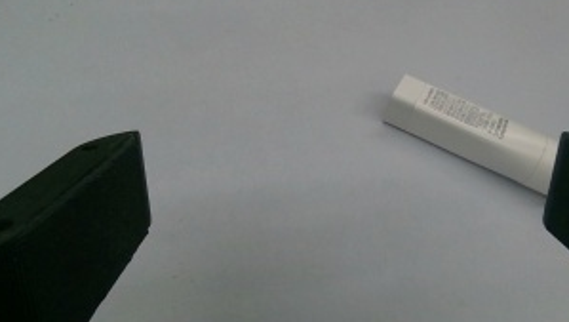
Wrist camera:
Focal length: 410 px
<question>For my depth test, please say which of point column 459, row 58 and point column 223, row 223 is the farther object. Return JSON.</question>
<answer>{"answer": "point column 459, row 58"}</answer>
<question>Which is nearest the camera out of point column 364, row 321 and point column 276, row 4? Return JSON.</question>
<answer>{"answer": "point column 364, row 321"}</answer>
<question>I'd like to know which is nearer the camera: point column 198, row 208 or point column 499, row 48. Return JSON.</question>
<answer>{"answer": "point column 198, row 208"}</answer>
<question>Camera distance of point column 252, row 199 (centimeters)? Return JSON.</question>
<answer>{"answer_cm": 17.6}</answer>
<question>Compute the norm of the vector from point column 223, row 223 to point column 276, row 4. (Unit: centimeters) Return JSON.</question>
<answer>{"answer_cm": 14.8}</answer>
